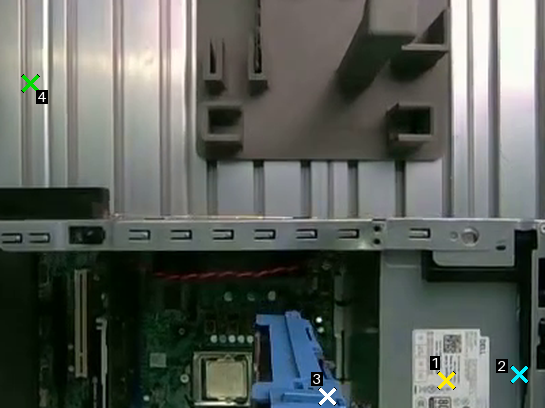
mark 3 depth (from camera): 14.8 cm
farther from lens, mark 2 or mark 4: mark 4
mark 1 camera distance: 29.5 cm
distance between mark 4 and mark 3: 40.9 cm
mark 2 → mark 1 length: 4.0 cm
